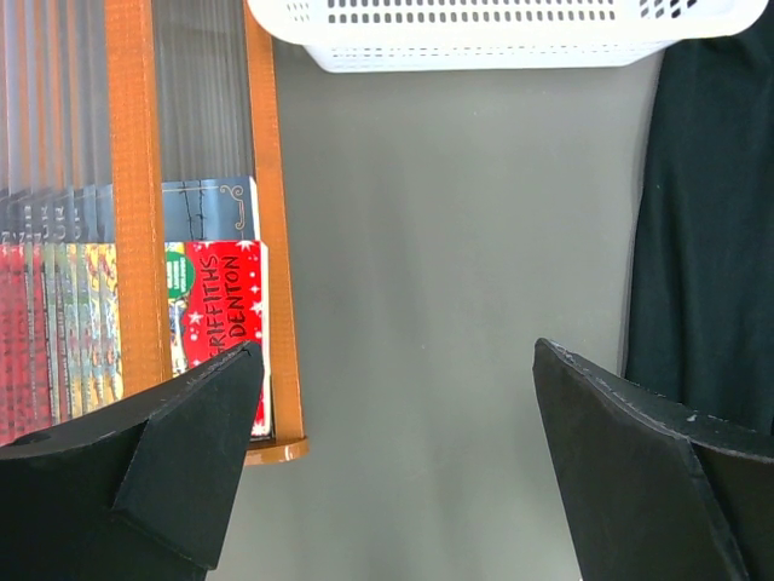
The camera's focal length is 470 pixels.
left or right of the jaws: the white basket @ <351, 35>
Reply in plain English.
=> With respect to the fingers, the white basket @ <351, 35> is located on the left.
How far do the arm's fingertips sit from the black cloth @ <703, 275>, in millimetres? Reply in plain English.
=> The distance separating the black cloth @ <703, 275> from the fingertips is 355 mm.
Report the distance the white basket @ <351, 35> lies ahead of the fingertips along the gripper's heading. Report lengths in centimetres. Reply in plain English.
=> Along the tool axis, the white basket @ <351, 35> sits beyond the tool tip by 23 cm.
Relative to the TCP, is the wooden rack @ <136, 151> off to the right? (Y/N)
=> N
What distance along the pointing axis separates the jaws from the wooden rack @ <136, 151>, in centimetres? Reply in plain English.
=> The approach-axis offset between the TCP and the wooden rack @ <136, 151> is 11 cm.
